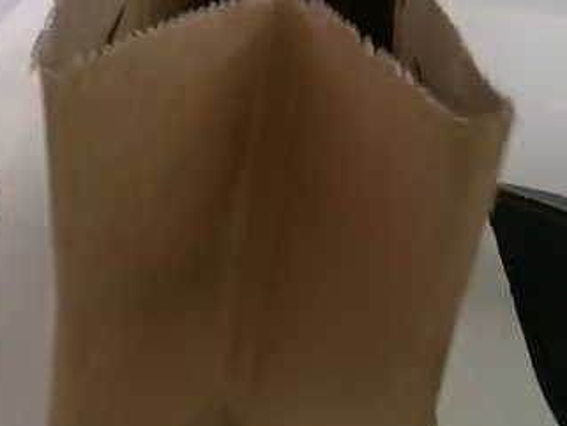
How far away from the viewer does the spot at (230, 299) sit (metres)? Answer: The camera is 0.130 metres from the spot at (230, 299).
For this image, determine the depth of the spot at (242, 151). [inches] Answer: 4.3 inches from the camera.
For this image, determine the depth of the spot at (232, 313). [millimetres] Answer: Estimated at 133 millimetres.
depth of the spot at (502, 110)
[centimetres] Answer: About 7.8 centimetres from the camera.
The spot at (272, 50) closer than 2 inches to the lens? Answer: No.
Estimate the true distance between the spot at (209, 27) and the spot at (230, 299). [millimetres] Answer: Somewhere around 55 millimetres.
